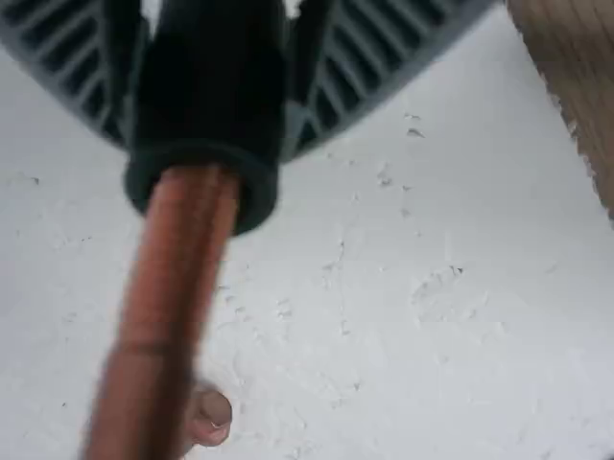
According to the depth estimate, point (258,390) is 22.4 centimeters from the camera.
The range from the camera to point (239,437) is 21.6 centimeters.
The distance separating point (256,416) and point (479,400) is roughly 11.1 centimeters.
